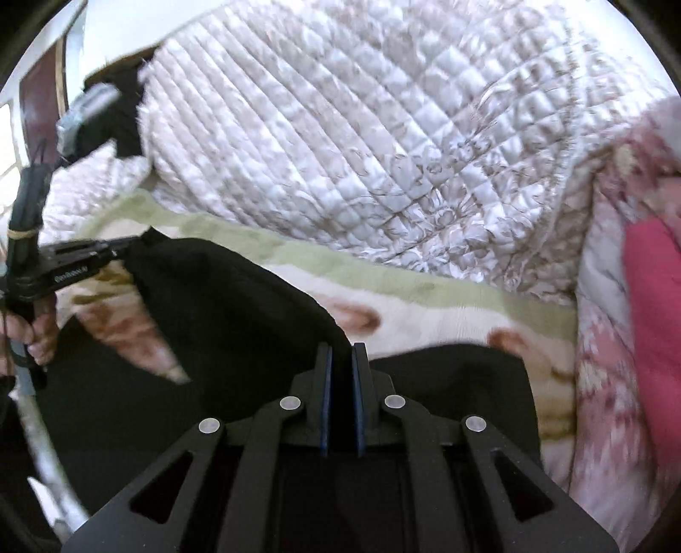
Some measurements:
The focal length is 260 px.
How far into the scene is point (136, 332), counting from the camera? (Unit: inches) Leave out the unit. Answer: 9.9
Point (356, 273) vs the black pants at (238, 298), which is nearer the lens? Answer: black pants at (238, 298)
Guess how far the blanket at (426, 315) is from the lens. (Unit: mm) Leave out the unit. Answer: 287
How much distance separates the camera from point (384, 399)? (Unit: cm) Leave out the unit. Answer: 7.5
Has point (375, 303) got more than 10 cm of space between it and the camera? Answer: yes
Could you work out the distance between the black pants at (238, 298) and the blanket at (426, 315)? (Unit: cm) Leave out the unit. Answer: 21.3
